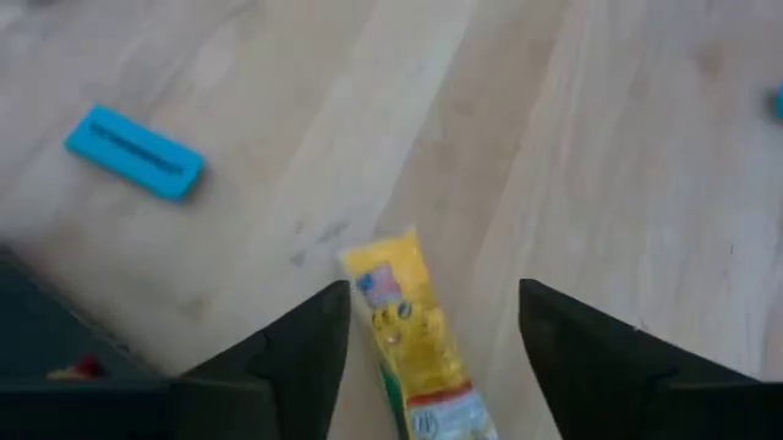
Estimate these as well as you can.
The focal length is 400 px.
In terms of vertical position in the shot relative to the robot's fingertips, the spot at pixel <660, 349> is further down.
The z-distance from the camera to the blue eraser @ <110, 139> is 6.3 inches.
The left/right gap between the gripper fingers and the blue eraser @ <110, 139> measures 5.0 inches to the left.
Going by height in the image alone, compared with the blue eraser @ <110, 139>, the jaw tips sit lower.
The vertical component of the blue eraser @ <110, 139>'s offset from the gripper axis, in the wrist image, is 1.3 inches up.
